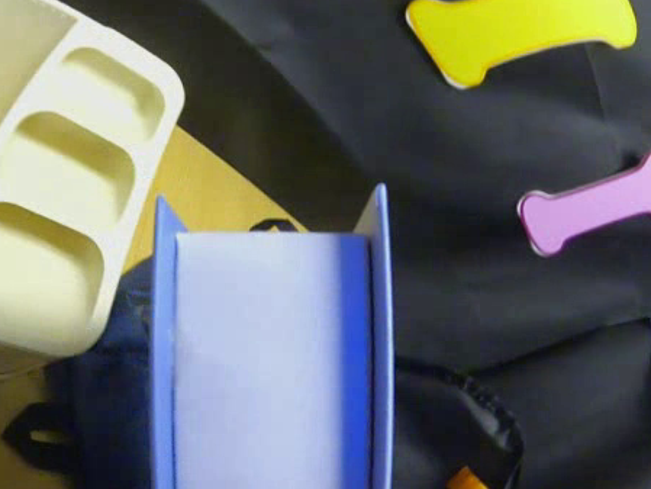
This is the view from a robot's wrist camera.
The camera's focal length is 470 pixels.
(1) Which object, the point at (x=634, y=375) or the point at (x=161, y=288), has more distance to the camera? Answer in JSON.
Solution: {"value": "point at (x=634, y=375)"}
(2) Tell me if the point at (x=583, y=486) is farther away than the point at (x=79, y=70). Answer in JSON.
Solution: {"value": true}
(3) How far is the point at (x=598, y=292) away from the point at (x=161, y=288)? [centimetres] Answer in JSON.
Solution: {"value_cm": 88}
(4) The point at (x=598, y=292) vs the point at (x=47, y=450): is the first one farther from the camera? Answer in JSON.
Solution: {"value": true}
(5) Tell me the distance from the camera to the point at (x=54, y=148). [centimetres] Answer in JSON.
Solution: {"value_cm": 23}
